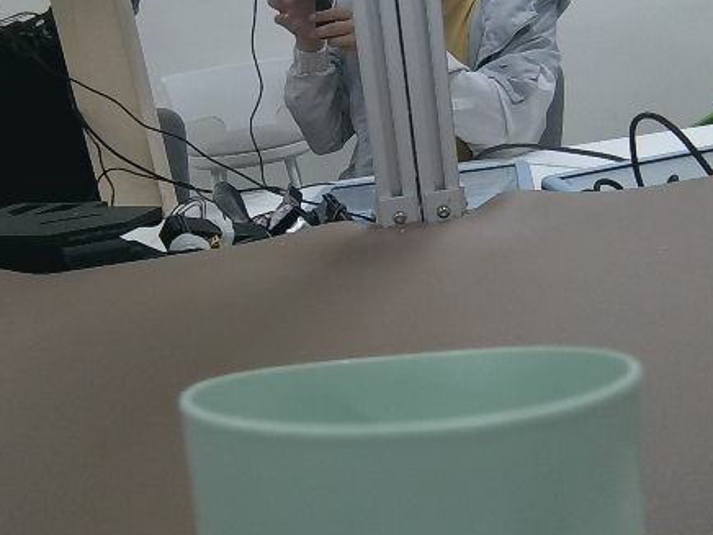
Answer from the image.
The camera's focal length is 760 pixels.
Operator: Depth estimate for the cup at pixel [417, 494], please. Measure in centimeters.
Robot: Around 13.1 cm.
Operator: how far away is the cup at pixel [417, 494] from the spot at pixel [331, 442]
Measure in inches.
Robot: Around 0.7 in.
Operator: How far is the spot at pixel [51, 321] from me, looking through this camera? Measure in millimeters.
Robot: Around 498 mm.
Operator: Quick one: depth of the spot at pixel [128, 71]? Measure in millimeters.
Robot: Around 1152 mm.
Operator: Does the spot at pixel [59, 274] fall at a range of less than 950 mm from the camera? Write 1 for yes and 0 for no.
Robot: 1
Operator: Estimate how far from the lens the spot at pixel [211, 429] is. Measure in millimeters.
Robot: Around 143 mm.
